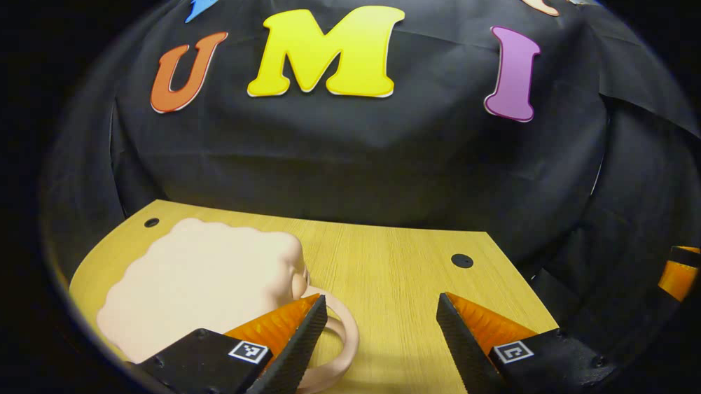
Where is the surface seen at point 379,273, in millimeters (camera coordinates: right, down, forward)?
(50, 157, 378)

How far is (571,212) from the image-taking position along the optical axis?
417 millimetres

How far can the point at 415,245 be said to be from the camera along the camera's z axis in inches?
18.07

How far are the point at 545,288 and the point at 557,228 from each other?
0.24 m

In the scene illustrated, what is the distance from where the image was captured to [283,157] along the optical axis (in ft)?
1.58

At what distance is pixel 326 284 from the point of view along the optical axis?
0.35m

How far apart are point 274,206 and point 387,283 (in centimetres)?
35.0

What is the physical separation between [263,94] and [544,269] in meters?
1.02

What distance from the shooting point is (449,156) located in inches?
17.41

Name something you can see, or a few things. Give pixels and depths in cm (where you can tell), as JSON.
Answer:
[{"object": "wooden table", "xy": [396, 280], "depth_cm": 36.0}, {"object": "suitcase", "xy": [204, 290]}]

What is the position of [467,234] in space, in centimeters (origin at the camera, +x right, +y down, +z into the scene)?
(29.4, 10.7, 49.9)

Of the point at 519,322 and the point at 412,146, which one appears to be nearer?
the point at 519,322

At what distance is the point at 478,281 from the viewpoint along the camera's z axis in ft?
1.13

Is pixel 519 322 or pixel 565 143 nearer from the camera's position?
pixel 519 322

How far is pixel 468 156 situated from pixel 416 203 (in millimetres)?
176

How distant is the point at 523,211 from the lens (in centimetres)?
47.3

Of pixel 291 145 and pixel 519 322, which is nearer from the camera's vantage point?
pixel 519 322

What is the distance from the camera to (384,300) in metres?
0.32
